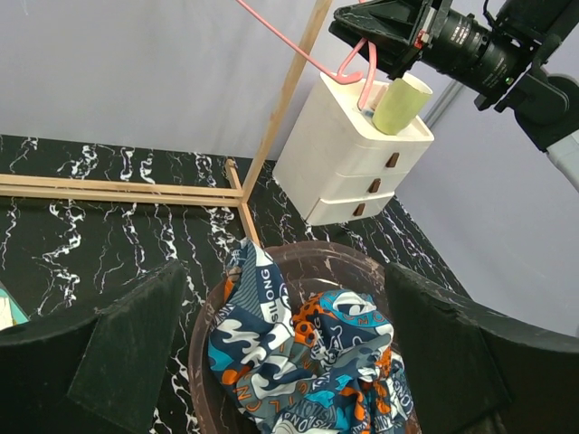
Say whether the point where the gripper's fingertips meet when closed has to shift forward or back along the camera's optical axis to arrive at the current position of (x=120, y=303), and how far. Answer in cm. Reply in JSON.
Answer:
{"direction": "back", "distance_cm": 5.6}

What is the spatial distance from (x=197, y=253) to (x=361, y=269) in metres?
0.302

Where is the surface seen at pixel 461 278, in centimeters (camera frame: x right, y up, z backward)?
(47.2, -15.9, -96.7)

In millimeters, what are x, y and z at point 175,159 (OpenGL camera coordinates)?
(-264, 139, -803)

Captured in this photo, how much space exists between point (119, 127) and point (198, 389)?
569mm

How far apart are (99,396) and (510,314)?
0.999 meters

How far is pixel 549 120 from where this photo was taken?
35.9cm

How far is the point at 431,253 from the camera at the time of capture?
965 mm

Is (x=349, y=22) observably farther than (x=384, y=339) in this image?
No

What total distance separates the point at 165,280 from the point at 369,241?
801 mm

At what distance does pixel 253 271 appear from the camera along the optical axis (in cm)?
50.4

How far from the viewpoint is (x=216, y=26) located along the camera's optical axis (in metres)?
0.643

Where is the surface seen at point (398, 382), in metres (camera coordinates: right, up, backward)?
(0.148, -0.222, -0.481)

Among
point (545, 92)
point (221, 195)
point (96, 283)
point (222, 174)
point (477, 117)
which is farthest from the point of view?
point (477, 117)

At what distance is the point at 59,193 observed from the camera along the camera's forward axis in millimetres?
595

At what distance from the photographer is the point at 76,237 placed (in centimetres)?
57.2

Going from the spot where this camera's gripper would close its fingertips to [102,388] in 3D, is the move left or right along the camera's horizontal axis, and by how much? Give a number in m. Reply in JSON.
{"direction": "left", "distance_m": 0.042}

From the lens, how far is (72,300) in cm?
50.3

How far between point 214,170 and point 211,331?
1.491 feet

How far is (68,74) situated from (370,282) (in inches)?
25.85

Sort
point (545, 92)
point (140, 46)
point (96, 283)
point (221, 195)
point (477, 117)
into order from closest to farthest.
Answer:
1. point (545, 92)
2. point (96, 283)
3. point (140, 46)
4. point (221, 195)
5. point (477, 117)

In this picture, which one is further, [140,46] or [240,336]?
[140,46]

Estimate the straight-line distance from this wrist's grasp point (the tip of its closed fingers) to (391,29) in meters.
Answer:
0.322

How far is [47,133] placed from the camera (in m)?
0.686

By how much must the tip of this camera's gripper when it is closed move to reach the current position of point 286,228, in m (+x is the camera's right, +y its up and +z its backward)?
(-0.008, 0.001, -0.645)

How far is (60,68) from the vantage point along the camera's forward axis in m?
0.604

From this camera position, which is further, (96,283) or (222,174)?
(222,174)
